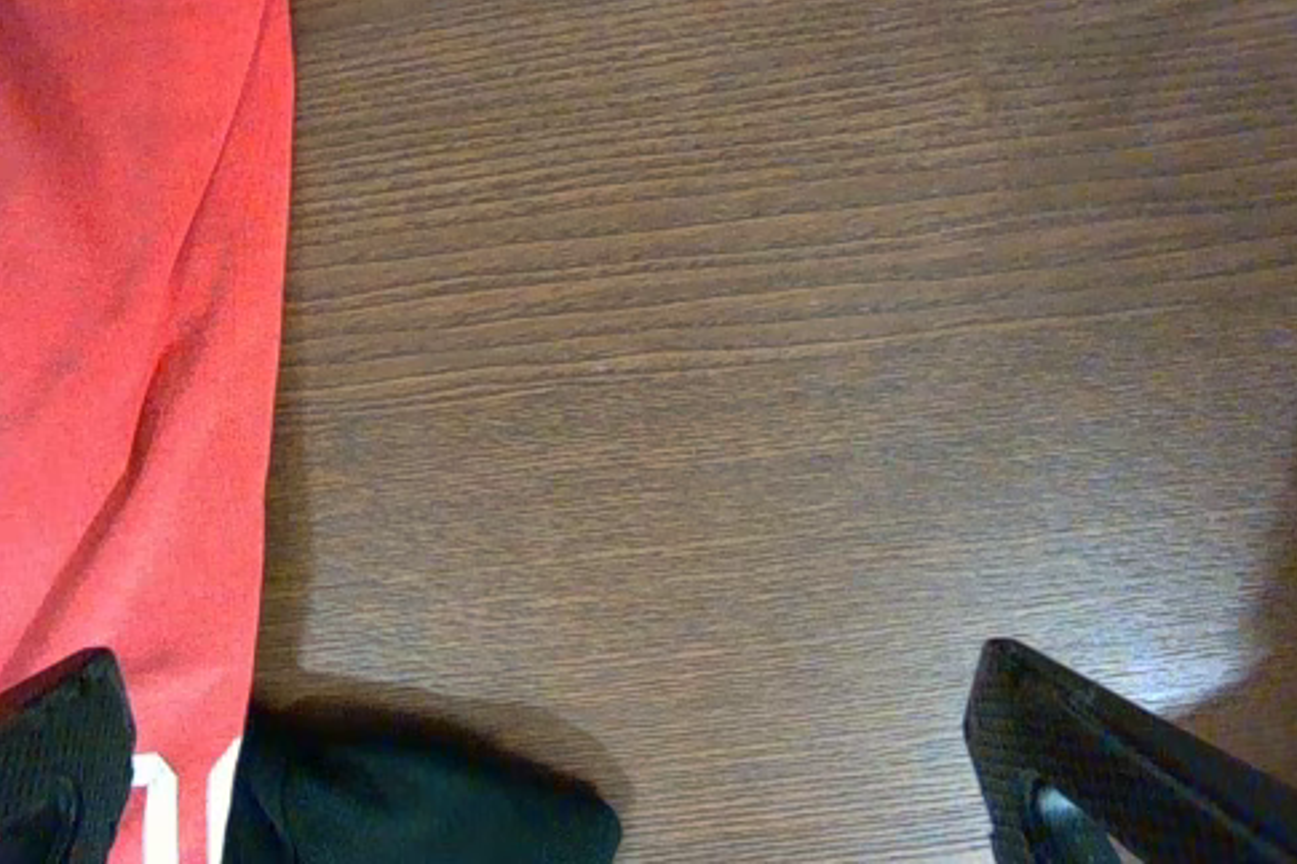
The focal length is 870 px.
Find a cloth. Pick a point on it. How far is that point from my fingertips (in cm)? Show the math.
Where the fingertips would meet: at (547, 691), depth ≈ 9.5 cm
Cloth: at (359, 793), depth ≈ 22.5 cm
Forward = object depth − fingertip depth = 22.5 − 9.5 = 13.0 cm
Right of the fingertips ≈ -5.0 cm
Down from the fingertips ≈ 7.2 cm
Distance = √(forward² + right² + down²) = √(13.0² + (-5.0)² + 7.2²) = 15.7 cm
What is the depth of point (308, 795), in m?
0.224
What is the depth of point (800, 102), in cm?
20.6
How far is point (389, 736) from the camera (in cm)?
23.5
